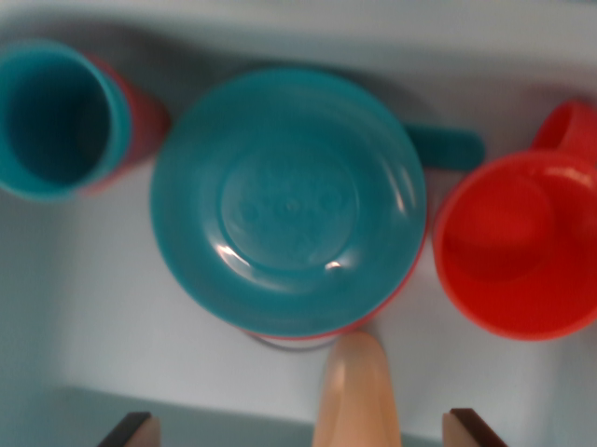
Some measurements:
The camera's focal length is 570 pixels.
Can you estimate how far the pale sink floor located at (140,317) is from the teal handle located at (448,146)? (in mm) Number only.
136
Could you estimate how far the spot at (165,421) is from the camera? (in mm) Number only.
233
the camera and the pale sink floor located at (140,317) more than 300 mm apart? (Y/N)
N.
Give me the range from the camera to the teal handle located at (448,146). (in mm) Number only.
210
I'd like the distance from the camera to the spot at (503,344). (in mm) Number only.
216
